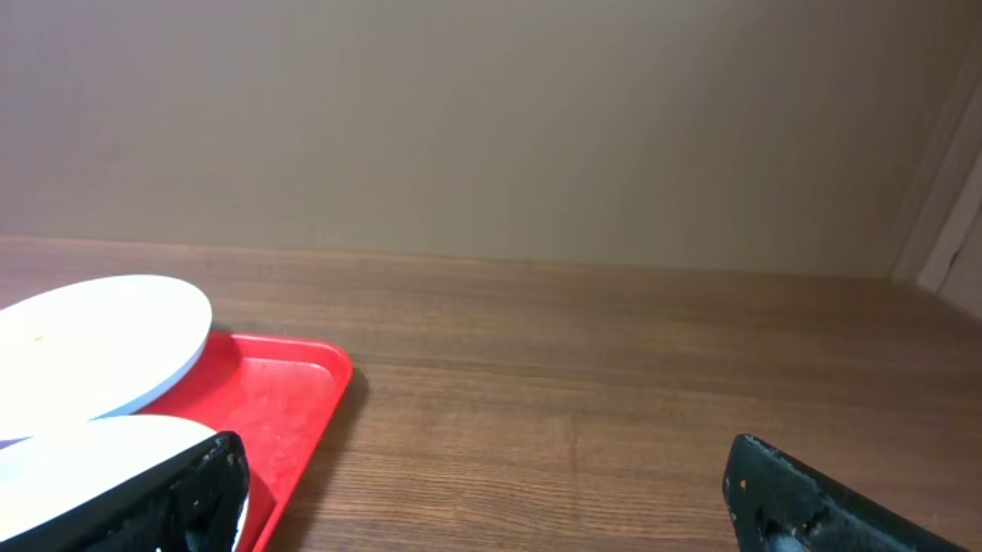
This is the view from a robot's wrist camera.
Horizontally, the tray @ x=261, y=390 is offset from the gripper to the left.
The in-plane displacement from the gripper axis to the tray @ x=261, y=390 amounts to 6.9 inches left and 6.7 inches down.
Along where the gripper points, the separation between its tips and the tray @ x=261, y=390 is 9.4 inches.
